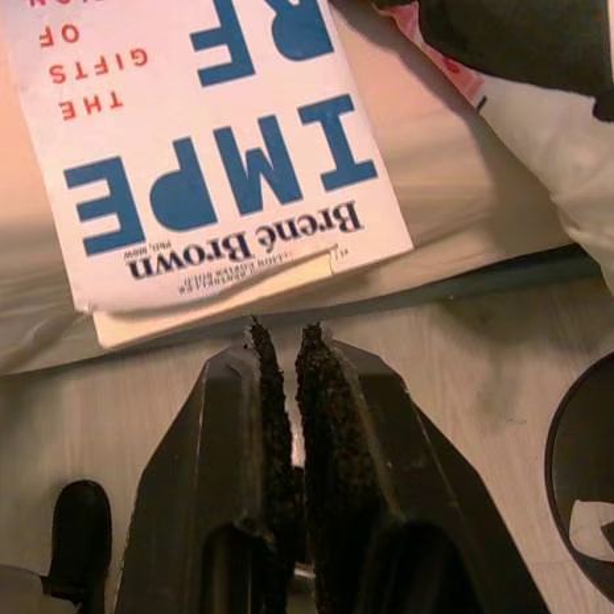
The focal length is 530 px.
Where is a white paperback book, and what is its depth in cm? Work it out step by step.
Location: (211, 164)
Edges: (44, 176), (354, 88)
Size in the image = sqrt((354 - 44)^2 + (176 - 88)^2) = 322 px
True size: about 14.7 cm
Depth = focal length * true size / size in the image = 530 * 14.7 / 322 = 24.2 cm
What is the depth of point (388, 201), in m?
0.25
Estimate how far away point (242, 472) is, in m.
0.06
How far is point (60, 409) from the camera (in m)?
0.67
